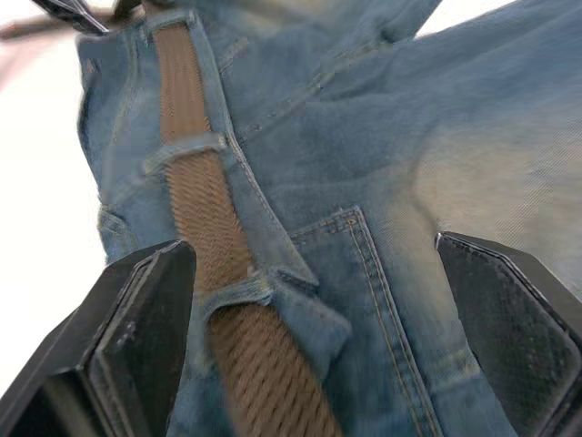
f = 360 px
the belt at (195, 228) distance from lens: 17.3 cm
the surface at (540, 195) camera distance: 15.7 cm
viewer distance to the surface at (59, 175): 28.8 cm
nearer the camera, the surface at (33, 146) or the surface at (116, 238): the surface at (116, 238)
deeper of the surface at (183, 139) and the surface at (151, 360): the surface at (183, 139)
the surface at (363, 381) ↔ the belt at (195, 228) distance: 10.1 cm
